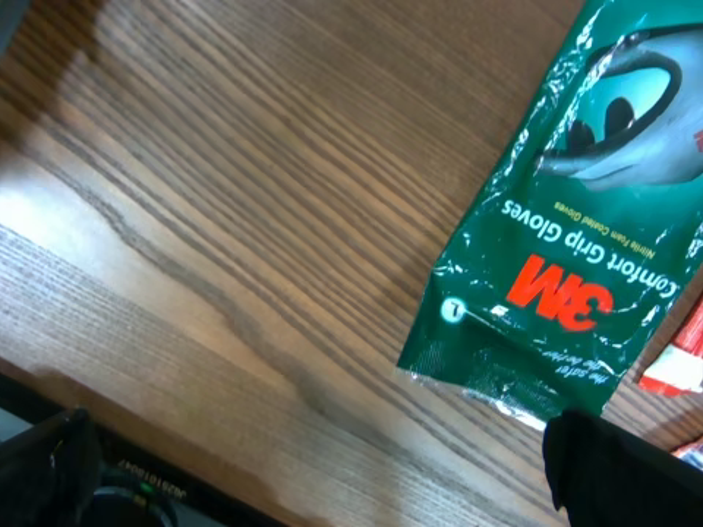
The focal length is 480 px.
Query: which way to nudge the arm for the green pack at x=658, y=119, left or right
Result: right
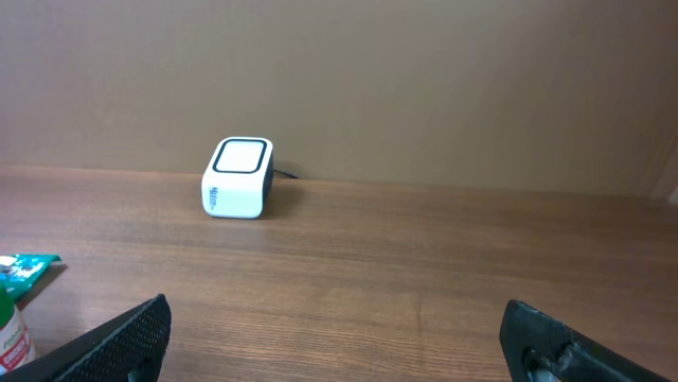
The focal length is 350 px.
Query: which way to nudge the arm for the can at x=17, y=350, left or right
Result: left
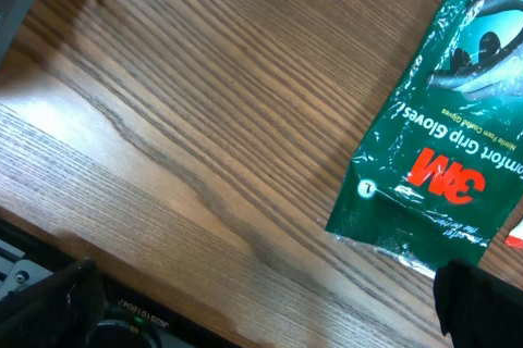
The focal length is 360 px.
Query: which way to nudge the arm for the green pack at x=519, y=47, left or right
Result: right
